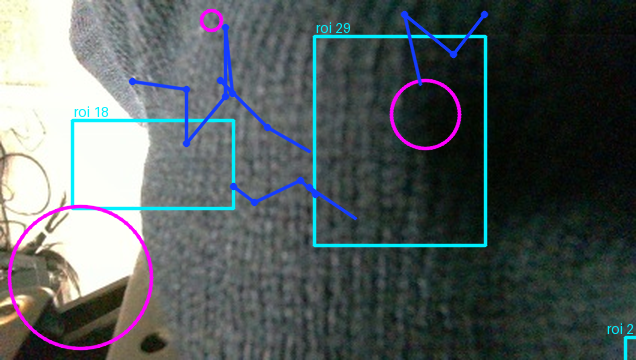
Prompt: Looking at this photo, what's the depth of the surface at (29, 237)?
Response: As far as I can tell, the surface at (29, 237) is 126 cm from the camera.

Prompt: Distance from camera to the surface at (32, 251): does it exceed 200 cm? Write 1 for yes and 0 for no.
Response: 0

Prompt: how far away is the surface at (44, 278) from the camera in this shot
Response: The camera is separated from the surface at (44, 278) by 122 cm.

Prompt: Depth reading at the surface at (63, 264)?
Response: The surface at (63, 264) appears at a camera distance of 127 cm.

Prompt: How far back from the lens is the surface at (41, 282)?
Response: In camera coordinates, the surface at (41, 282) has a depth of 121 cm.

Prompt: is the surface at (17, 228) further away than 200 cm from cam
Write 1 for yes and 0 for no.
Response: 0

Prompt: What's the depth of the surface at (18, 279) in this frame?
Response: Along the camera's viewing axis, the surface at (18, 279) is 119 cm out.

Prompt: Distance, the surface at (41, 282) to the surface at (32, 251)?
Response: The surface at (32, 251) lies at a distance from the surface at (41, 282) of about 14 cm.

